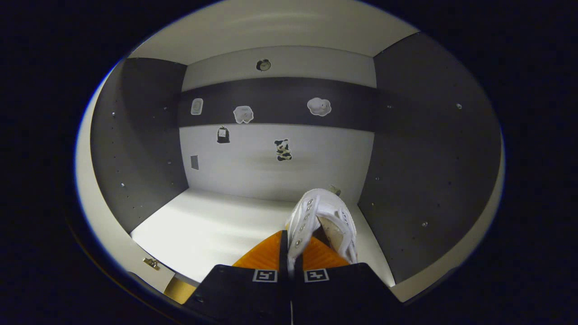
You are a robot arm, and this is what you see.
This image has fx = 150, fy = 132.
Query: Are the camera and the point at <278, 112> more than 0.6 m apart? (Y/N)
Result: N
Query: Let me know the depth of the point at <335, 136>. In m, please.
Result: 0.295 m
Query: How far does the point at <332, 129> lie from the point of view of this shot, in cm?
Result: 28.9 cm
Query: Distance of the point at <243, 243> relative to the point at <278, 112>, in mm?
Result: 292 mm
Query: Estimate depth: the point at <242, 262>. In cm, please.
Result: 7.5 cm
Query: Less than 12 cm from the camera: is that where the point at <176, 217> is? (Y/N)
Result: N
